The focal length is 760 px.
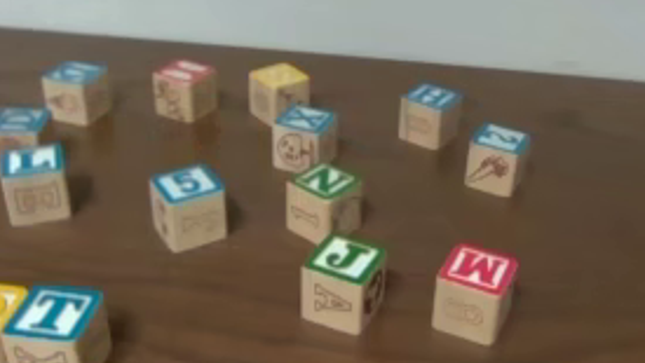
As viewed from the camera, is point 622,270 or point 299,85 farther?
point 299,85

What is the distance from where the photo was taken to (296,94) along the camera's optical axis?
0.512 meters

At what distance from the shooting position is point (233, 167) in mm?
474

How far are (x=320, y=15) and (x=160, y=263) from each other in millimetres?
294

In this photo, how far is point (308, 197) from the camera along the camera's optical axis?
39.6 cm

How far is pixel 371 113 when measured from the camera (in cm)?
53.7

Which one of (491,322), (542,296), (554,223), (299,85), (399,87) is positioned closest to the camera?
(491,322)

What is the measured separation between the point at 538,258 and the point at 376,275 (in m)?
0.104

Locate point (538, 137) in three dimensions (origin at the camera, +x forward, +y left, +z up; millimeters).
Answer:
(515, -150, 31)

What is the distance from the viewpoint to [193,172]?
16.07 inches

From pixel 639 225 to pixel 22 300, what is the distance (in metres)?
0.322

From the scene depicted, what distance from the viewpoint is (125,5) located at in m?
0.633

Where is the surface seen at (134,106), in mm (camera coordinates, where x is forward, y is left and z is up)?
(539, 127, 52)

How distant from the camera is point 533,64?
0.609 meters

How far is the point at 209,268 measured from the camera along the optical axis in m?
0.391

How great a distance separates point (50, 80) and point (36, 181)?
11.7 cm

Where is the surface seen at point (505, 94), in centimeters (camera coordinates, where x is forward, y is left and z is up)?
(57.0, -14.0, 6.6)

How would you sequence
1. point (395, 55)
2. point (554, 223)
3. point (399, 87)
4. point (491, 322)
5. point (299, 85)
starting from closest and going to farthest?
point (491, 322)
point (554, 223)
point (299, 85)
point (399, 87)
point (395, 55)

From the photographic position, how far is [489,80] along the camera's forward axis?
1.936 ft

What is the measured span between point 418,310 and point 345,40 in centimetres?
31.4

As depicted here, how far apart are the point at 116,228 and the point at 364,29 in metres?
0.285

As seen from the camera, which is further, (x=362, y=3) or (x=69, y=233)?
(x=362, y=3)

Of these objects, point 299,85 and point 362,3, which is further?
point 362,3
